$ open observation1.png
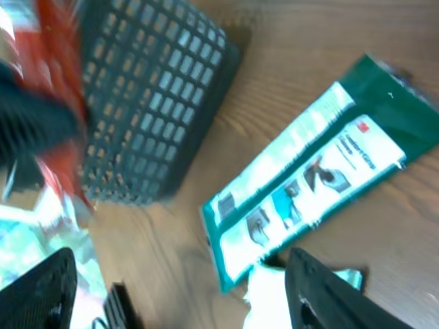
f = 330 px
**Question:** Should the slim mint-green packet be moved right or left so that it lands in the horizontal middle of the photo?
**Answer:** left

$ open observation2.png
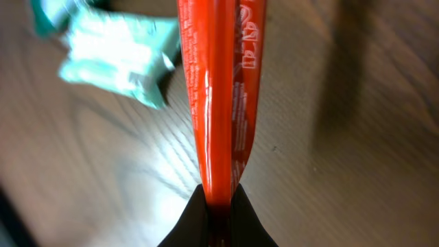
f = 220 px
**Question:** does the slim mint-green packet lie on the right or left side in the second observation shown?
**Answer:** left

